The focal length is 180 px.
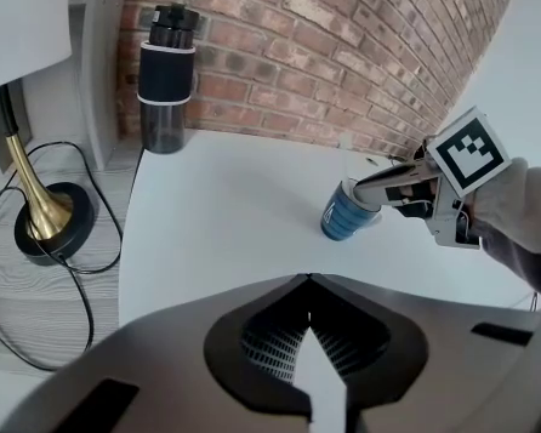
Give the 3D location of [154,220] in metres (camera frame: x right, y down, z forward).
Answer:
(-0.161, 0.008, 0.245)

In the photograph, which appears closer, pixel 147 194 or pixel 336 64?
pixel 147 194

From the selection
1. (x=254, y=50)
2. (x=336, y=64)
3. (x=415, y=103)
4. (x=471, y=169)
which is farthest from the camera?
(x=415, y=103)

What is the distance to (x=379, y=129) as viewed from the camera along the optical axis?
1.959 feet

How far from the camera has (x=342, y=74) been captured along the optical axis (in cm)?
39.0

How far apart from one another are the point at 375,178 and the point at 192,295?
27.1cm

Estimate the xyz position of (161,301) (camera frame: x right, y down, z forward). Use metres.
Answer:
(-0.119, 0.093, 0.188)

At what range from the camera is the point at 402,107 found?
0.531 metres

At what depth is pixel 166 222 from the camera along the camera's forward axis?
25.0 centimetres

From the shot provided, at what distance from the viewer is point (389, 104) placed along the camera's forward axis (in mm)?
509

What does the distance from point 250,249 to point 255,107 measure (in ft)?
1.169

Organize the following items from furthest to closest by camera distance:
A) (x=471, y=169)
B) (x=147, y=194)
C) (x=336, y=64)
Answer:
(x=336, y=64)
(x=147, y=194)
(x=471, y=169)

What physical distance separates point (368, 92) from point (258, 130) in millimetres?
382

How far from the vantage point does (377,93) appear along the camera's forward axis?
18.16 inches

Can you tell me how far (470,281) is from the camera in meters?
0.321

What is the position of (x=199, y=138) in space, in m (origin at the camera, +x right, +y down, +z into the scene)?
(-0.170, -0.173, 0.399)

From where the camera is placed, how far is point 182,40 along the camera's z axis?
0.194 meters

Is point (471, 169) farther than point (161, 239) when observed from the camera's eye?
No

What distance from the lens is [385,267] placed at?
0.981 feet

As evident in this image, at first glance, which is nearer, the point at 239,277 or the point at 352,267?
the point at 239,277

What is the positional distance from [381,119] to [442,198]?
61.0 cm

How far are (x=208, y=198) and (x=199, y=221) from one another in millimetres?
48

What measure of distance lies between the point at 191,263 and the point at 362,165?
606 mm
